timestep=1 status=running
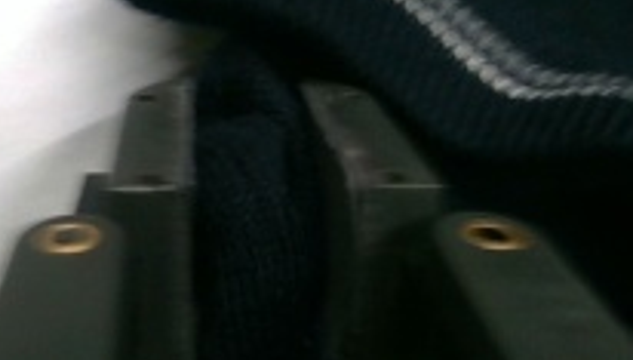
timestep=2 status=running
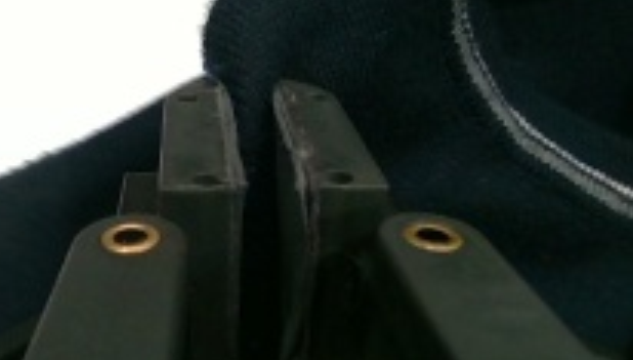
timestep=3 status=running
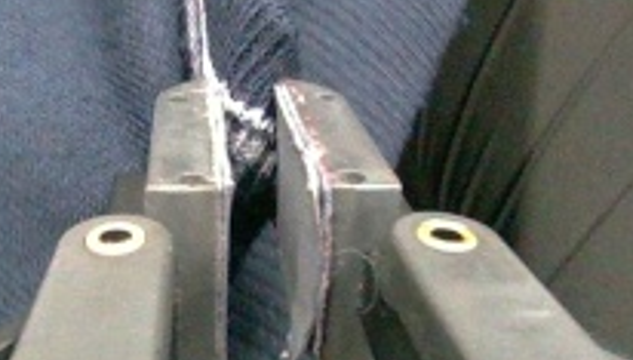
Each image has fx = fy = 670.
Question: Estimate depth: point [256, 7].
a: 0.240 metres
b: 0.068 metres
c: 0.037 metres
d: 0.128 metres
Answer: d

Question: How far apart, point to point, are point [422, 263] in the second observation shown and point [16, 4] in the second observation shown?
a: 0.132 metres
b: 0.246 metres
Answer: b

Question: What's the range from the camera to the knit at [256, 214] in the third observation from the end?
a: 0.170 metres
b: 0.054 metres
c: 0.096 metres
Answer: c

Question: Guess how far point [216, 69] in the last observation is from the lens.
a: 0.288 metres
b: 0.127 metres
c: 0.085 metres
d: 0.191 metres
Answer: b

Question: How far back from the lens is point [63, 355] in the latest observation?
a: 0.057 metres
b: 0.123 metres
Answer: a

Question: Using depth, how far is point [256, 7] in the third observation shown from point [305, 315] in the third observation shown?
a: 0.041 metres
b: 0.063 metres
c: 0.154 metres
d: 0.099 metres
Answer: b

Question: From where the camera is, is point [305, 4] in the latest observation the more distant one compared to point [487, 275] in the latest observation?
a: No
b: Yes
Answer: b

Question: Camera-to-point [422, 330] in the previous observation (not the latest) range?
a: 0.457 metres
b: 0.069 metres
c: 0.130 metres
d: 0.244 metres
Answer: b

